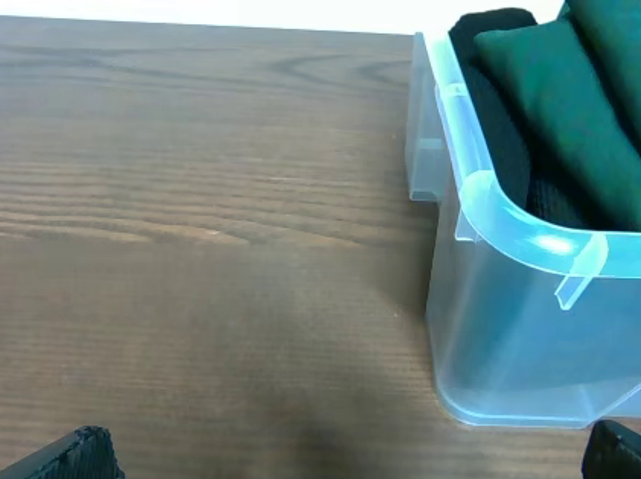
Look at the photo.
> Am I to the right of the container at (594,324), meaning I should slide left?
No.
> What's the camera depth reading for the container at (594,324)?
0.168 meters.
